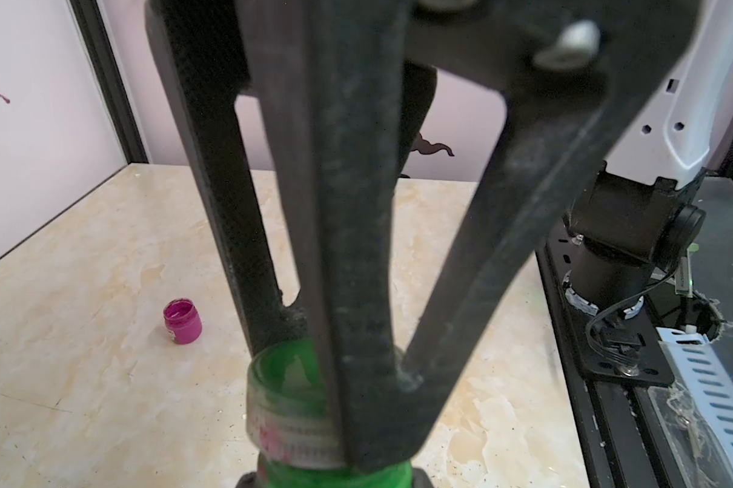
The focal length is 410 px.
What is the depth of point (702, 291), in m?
0.436
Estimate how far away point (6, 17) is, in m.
0.592
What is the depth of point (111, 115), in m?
0.789
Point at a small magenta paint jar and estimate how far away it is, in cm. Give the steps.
Pixel: (182, 318)
Endpoints: (175, 300), (189, 343)
Size in pixels = √((189 − 175)² + (343 − 300)²) = 45 px
Actual size ≈ 4.5 cm
Depth = focal length × actual size ÷ size in pixels = 410 × 4.5 ÷ 45 = 41.0 cm
